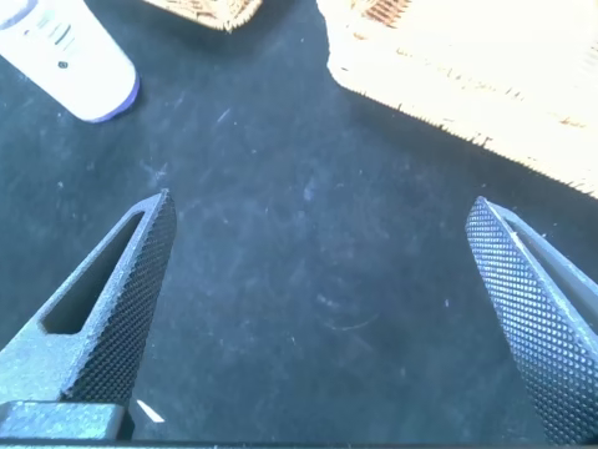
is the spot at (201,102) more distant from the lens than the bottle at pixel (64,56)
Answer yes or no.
Yes

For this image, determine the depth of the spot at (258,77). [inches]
12.7

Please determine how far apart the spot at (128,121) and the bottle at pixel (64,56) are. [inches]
2.8

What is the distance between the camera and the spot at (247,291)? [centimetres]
27.3

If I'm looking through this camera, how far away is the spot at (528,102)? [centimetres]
21.2

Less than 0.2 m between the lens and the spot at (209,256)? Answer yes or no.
No

